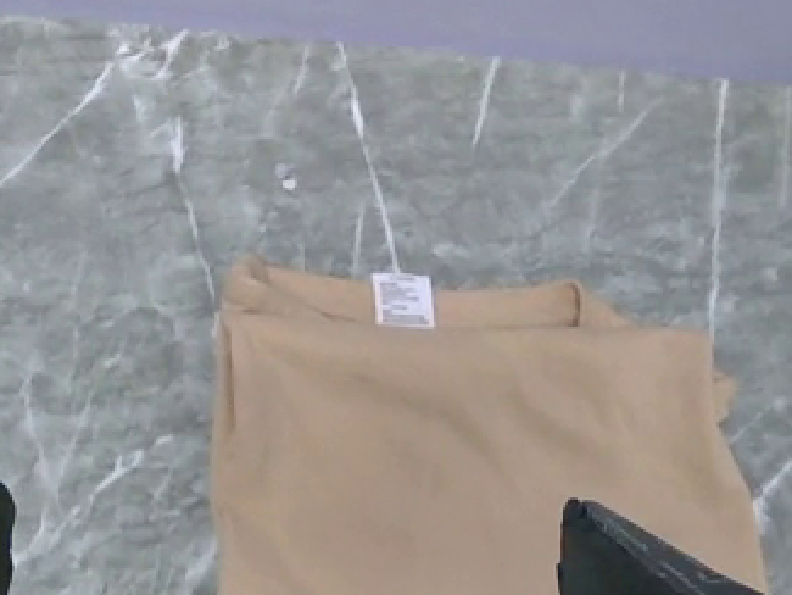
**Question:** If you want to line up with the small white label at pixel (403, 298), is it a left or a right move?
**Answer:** Right

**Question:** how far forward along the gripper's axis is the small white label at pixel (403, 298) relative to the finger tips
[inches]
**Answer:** 10.4 inches

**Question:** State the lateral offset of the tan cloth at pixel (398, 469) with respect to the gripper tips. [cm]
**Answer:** 3.8 centimetres right

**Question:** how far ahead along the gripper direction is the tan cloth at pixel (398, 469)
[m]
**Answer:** 0.169 metres

